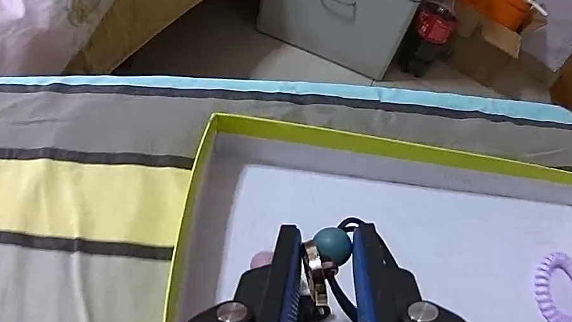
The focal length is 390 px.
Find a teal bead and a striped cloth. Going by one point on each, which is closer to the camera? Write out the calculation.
Teal bead: at (332, 241), depth ≈ 11.8 cm
Striped cloth: at (24, 236), depth ≈ 15.0 cm
Compare the depths: 11.8 < 15.0
Answer: teal bead
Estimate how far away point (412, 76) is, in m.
1.128
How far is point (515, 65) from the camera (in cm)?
135.7
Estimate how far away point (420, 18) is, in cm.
100.3
